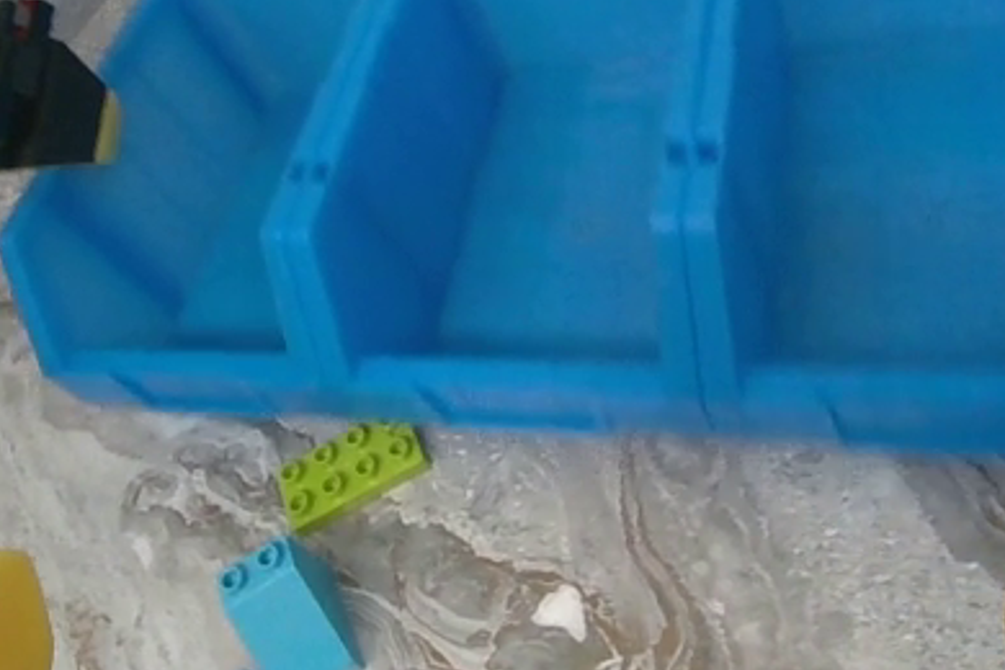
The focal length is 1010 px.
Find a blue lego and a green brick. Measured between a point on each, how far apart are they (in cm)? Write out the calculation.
Blue lego: at (282, 593), depth ≈ 37.6 cm
Green brick: at (367, 462), depth ≈ 42.8 cm
Gap in the image plane ≈ 4.4 cm
Depth gap = 42.8 - 37.6 = 5.2 cm
Distance = √(gap in the image plane² + depth gap²) = √(4.4² + 5.2²) = 6.8 cm
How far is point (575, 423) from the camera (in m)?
0.372
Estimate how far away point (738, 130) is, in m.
0.361
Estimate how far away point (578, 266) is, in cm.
45.4
